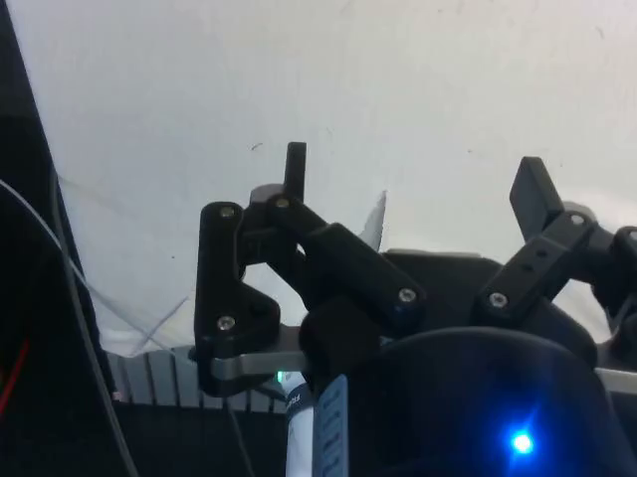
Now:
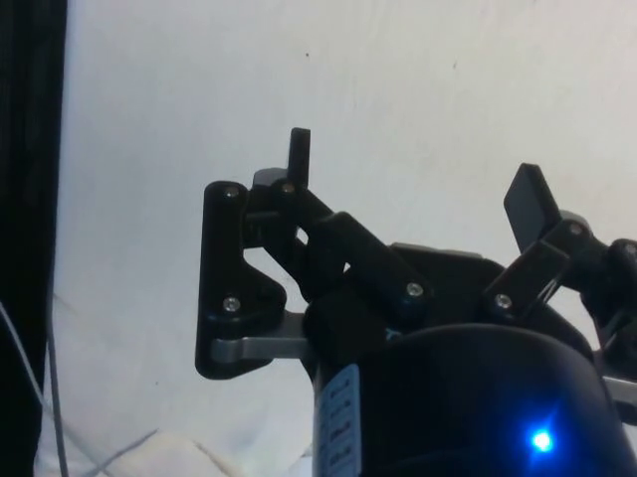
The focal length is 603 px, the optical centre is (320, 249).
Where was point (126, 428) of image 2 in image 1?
[161, 300]
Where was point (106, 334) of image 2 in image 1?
[116, 220]
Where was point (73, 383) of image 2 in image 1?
[104, 266]
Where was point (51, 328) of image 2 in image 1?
[69, 221]
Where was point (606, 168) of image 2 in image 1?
out of view
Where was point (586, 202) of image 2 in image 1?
[517, 18]
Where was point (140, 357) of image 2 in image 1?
[150, 236]
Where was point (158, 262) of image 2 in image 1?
[135, 149]
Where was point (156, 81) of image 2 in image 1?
out of view
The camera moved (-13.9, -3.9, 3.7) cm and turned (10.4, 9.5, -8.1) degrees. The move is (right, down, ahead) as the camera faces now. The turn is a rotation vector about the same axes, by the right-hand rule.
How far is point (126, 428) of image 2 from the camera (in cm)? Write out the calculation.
Match in image 1: (161, 300)
Lens distortion: small
Without the rotation = (161, 300) rotated by (-10.4, -9.5, 8.1) degrees = (27, 387)
Disparity in x = 27 - 126 = -99 px
Pixels from centre = 27 - 320 = -293 px
Depth = (focal length · move right - pixels from centre · move ahead) / disparity = (603 · (-13.9) - (-293) · 3.7) / (-99) = (-8381.7 - (-1084.1)) / (-99) = -7297.6 / (-99) = 73.7 cm
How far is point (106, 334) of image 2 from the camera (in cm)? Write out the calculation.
Match in image 1: (116, 220)
Lens distortion: small
Without the rotation = (116, 220) rotated by (-10.4, -9.5, 8.1) degrees = (-5, 293)
Disparity in x = -5 - 106 = -111 px
Pixels from centre = -5 - 320 = -325 px
Depth = (focal length · move right - pixels from centre · move ahead) / disparity = (603 · (-13.9) - (-325) · 3.7) / (-111) = (-8381.7 - (-1202.5)) / (-111) = -7179.2 / (-111) = 64.7 cm
